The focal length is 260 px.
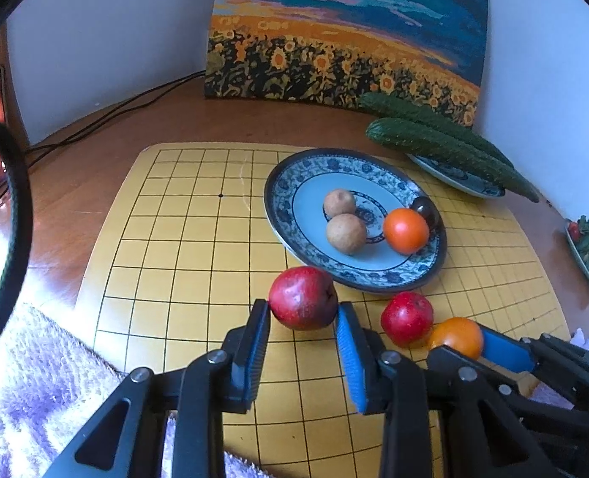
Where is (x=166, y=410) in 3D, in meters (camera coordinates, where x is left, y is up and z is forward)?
(0.042, -0.056, 0.063)

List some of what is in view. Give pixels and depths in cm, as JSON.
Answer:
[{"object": "dark red apple", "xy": [303, 297], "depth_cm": 10.6}, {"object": "blue-patterned plate", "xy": [282, 210], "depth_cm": 18.0}, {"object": "yellow grid mat", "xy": [176, 223], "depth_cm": 17.0}]

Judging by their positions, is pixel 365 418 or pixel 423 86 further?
pixel 423 86

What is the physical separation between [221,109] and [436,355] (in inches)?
13.47

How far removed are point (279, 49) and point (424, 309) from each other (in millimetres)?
359

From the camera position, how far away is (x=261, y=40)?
27.9 centimetres

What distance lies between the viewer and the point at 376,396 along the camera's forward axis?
0.207ft

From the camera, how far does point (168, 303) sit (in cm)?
13.3

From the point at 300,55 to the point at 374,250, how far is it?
300 millimetres

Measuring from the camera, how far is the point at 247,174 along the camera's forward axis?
0.213 meters

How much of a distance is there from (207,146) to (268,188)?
0.101 metres

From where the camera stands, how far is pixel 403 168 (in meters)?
0.266

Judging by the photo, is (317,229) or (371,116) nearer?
(317,229)

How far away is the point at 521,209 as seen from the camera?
28.9cm

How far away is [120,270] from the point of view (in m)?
0.139

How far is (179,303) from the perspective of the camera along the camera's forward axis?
0.441 feet

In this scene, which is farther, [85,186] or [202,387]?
[85,186]

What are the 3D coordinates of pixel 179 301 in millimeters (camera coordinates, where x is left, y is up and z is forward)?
(66, -36, 135)
